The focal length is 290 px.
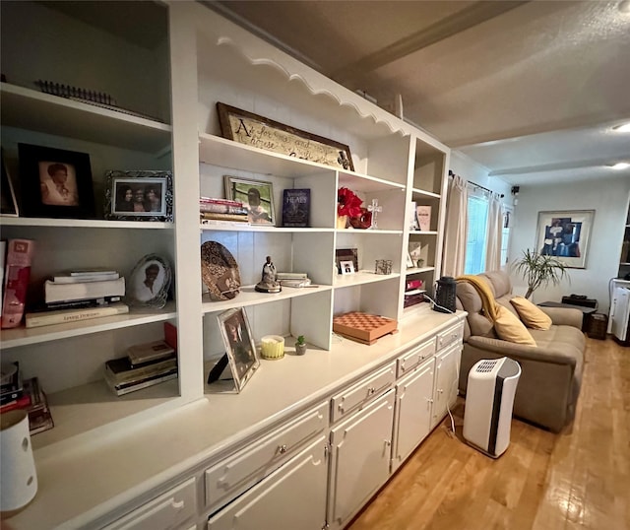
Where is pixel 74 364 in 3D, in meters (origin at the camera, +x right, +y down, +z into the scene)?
(-0.84, 0.35, 1.00)

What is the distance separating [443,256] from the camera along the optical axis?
295 cm

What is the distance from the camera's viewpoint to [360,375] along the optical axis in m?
1.33

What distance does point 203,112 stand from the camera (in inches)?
47.0

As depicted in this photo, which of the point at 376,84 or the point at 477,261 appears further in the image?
the point at 477,261

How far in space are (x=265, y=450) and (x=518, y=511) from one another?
1.58 meters

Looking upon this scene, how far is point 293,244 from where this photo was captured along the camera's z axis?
1.61m

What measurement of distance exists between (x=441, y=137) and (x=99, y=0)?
2.51 meters

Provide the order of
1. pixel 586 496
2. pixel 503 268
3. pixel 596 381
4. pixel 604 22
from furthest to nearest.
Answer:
pixel 503 268, pixel 596 381, pixel 586 496, pixel 604 22

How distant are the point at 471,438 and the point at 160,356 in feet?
6.92

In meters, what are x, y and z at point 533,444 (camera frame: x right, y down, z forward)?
(1.56, 1.29, 2.06)

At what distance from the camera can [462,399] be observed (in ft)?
8.50

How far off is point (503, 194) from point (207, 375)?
16.6 ft

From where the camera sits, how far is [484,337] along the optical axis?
2449mm

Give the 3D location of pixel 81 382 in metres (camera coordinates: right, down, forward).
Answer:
(-0.83, 0.42, 1.02)

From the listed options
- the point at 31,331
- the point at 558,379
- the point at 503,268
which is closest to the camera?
the point at 31,331

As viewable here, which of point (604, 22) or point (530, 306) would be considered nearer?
point (604, 22)

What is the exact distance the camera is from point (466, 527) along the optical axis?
4.86 feet

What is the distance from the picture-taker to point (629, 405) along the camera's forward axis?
2508 mm

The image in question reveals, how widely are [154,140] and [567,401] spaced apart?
9.93 feet

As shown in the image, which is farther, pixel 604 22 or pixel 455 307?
pixel 455 307

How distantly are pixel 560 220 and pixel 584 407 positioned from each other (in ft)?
11.1

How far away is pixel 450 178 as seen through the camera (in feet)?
9.61
